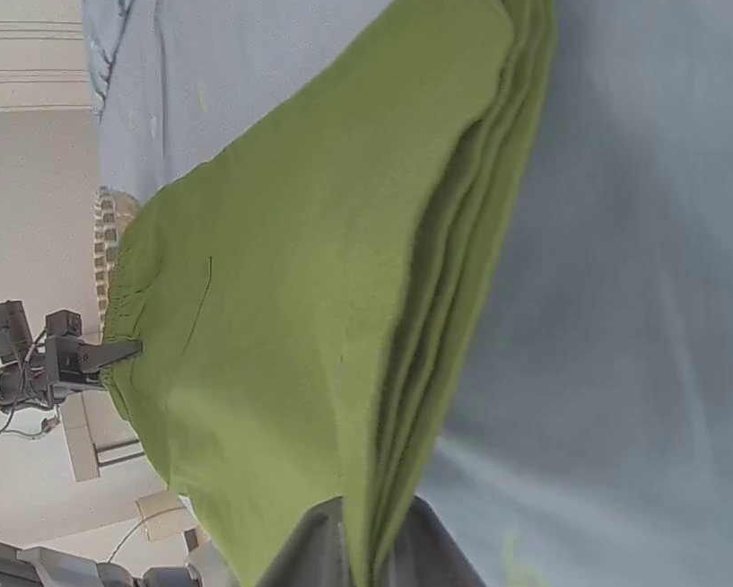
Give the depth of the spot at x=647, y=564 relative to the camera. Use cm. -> 12.8 cm
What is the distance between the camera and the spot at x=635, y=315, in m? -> 0.126 m
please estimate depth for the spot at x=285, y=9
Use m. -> 0.261 m
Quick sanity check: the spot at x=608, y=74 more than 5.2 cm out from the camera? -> yep
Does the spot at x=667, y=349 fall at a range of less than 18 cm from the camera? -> yep
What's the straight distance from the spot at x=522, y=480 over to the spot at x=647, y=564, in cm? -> 5.5 cm
